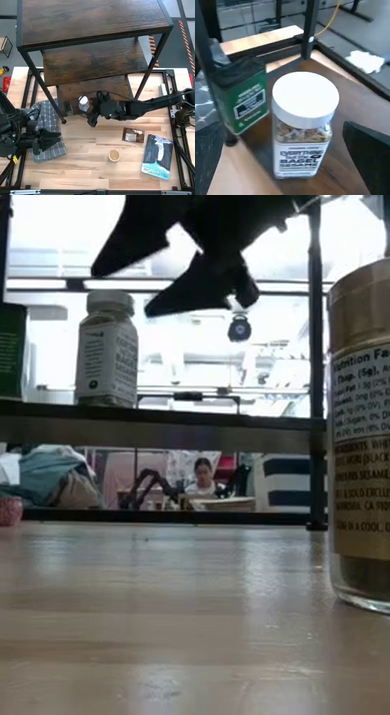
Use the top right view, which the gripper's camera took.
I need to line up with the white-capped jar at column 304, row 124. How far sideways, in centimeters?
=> 1.3 right
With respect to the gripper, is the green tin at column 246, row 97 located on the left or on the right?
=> left
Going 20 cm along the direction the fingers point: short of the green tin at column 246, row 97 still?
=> no
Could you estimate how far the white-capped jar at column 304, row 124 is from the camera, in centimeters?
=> 11.1
